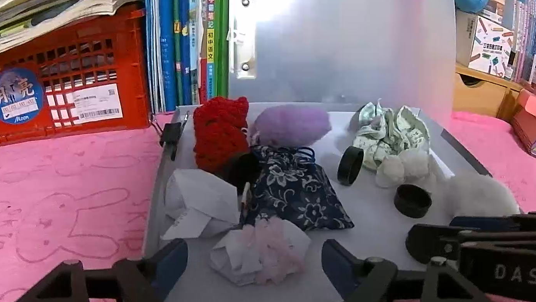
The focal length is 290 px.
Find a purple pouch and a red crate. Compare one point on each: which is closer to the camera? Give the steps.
Purple pouch: at (291, 126), depth ≈ 24.1 cm
Red crate: at (47, 95), depth ≈ 28.2 cm
Depths: 24.1 < 28.2
Closer: purple pouch
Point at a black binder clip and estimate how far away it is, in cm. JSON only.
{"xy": [172, 135], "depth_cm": 24.7}
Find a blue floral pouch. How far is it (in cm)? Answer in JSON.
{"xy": [298, 193], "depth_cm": 19.8}
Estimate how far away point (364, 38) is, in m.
0.311
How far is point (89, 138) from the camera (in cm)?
30.6
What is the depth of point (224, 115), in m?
0.253
